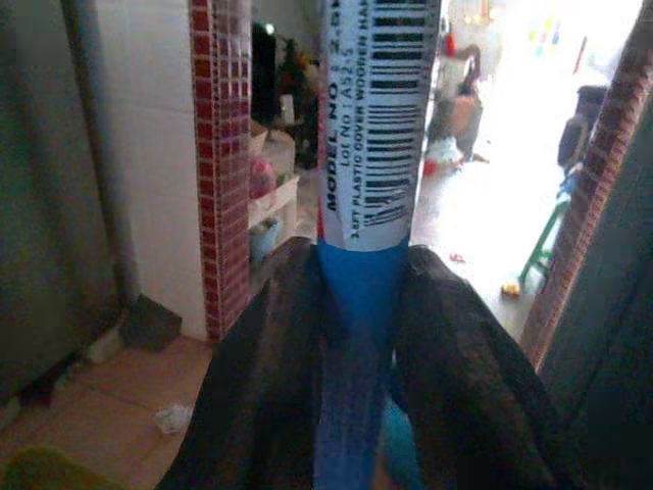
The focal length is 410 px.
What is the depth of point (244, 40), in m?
1.01
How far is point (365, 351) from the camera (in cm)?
9.0
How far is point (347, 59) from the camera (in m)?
0.07
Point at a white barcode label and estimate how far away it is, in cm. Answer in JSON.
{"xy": [378, 41], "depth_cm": 6.3}
